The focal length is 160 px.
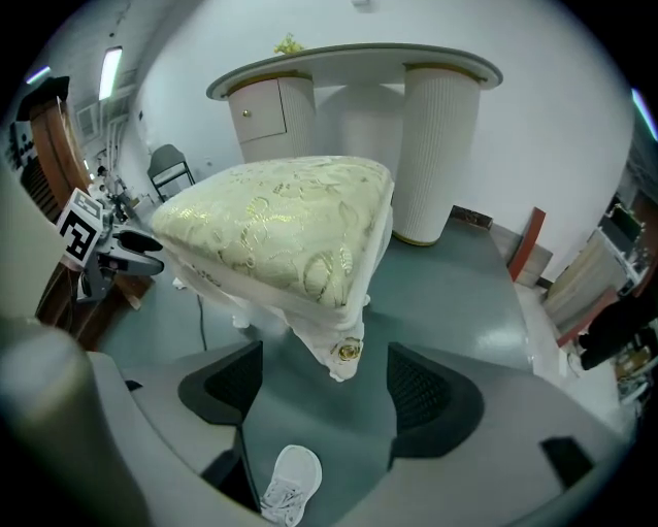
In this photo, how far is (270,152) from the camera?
55.2cm

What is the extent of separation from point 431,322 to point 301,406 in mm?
466

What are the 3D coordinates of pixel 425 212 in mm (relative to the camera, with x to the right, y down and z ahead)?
(410, -216, 587)

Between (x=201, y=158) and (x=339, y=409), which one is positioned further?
(x=201, y=158)

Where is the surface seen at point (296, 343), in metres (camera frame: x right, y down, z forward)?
(-0.097, 0.241, 0.428)

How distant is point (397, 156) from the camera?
80.7cm

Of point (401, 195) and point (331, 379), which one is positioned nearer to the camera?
point (331, 379)

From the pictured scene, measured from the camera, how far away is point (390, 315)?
1.557ft

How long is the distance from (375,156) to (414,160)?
46.3 centimetres

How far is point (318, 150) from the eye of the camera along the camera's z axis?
27.30 inches

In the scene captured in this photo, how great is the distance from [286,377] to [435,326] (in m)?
0.49

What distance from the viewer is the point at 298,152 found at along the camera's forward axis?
1.924 feet

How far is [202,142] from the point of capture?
1.16 metres

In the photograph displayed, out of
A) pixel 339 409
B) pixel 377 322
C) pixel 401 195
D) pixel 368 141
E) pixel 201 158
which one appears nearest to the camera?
pixel 339 409

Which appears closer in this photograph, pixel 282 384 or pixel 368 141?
pixel 282 384

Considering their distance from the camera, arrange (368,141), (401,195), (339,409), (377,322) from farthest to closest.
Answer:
(368,141)
(401,195)
(377,322)
(339,409)

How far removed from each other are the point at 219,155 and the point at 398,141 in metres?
1.69

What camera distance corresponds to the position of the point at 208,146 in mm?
1186

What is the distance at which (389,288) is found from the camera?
1.788 ft

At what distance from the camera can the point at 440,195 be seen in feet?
1.70

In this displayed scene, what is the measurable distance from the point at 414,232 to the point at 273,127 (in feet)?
2.45

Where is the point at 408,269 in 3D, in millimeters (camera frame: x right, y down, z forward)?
(328, 25, 599)

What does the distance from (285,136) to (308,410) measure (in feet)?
3.05
